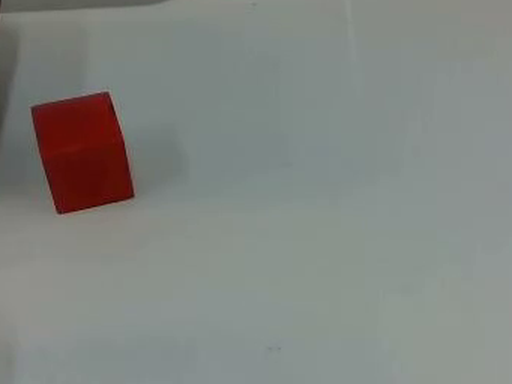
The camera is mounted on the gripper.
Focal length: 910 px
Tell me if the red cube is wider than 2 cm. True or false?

true

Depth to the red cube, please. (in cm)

53.6

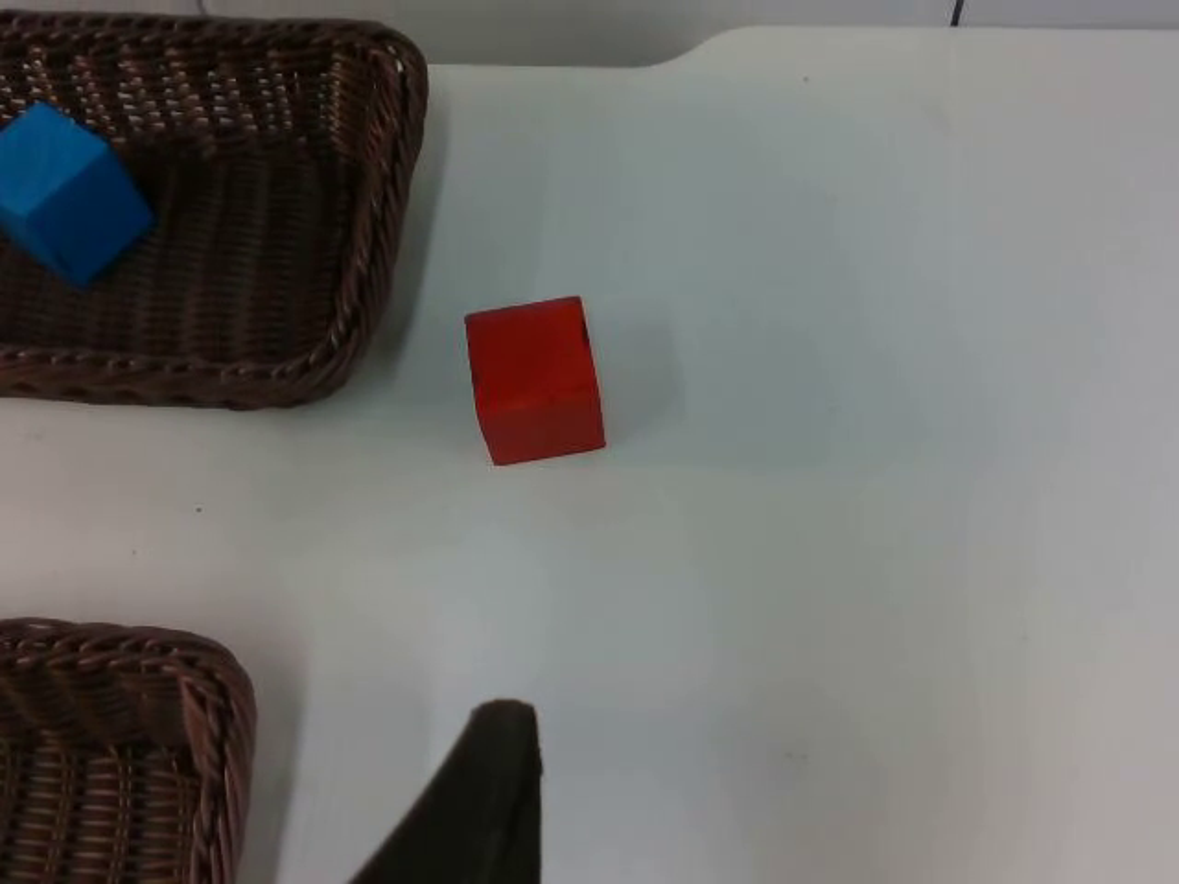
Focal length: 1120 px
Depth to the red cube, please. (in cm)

44.6

